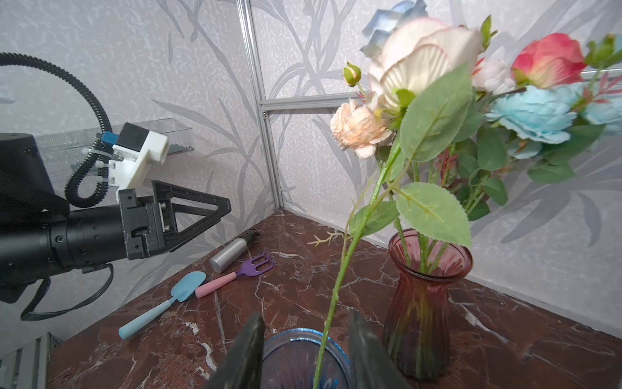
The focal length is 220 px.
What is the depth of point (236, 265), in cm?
64.4
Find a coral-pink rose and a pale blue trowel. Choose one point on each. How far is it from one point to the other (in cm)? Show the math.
Coral-pink rose: pixel (549, 64), depth: about 26.7 cm
Pale blue trowel: pixel (184, 288), depth: about 57.5 cm
Difference in the image plane: about 72.1 cm
Depth difference = 57.5 - 26.7 = 30.8 cm
Straight-line distance = sqrt(difference in the image plane^2 + depth difference^2) = sqrt(72.1^2 + 30.8^2) = 78.4 cm
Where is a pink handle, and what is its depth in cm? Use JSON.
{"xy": [212, 285], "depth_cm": 56.7}
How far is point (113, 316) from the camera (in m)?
0.542
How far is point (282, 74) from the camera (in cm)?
71.1
